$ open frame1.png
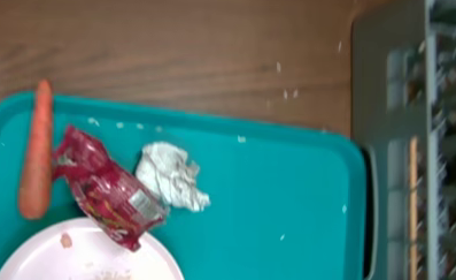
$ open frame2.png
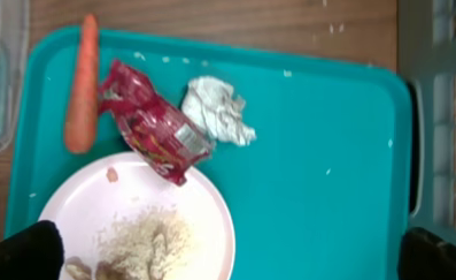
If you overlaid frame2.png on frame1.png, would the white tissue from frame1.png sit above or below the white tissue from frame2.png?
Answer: below
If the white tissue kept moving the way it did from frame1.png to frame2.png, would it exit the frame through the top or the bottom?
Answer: the top
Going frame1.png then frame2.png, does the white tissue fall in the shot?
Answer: no
